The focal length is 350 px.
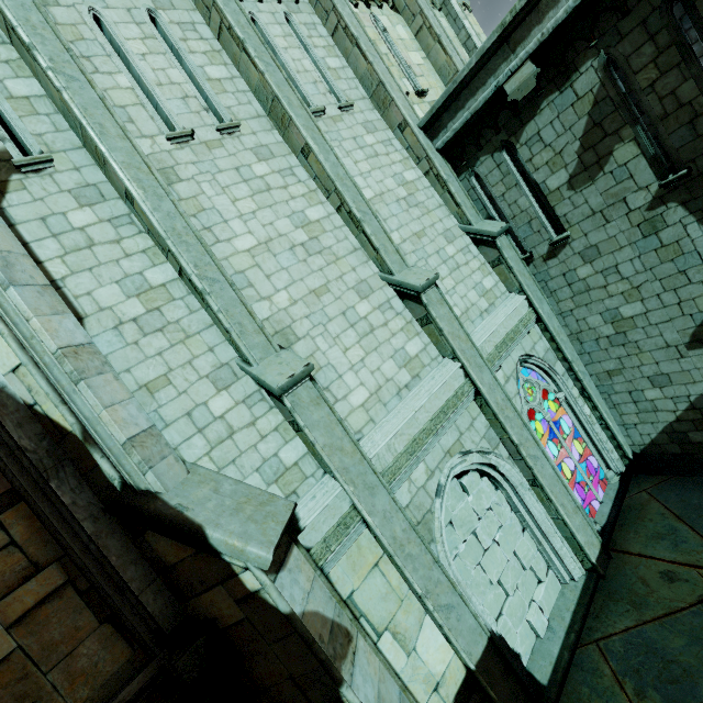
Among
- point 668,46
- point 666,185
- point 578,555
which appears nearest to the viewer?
point 668,46

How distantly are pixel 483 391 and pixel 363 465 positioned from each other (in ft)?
10.1

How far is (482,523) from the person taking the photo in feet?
22.9

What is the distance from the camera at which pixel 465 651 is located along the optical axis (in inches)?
207

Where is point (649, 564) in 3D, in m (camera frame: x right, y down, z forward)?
(5.95, 4.24, 7.01)

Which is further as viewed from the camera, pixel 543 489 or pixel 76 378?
pixel 543 489

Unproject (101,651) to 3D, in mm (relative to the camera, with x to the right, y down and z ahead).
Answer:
(-2724, 3275, 3832)

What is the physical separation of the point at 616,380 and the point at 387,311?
20.3ft

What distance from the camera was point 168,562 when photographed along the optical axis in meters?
3.91

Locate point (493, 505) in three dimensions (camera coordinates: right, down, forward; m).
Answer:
(2.90, 3.15, 7.17)

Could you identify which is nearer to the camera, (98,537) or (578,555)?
(98,537)

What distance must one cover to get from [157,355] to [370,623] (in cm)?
482

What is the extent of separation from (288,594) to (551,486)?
19.1 feet

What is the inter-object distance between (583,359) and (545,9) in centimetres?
725

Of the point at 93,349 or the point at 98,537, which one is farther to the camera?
the point at 93,349

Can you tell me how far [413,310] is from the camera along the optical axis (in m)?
7.09

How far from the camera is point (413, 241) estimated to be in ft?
26.0

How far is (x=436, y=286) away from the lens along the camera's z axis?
23.0 ft

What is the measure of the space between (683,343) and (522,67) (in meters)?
6.46

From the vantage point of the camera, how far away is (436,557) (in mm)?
5402

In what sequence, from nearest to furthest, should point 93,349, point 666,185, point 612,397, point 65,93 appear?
point 93,349 < point 65,93 < point 666,185 < point 612,397

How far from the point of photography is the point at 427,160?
8.64 m

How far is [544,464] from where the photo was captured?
7.26 meters
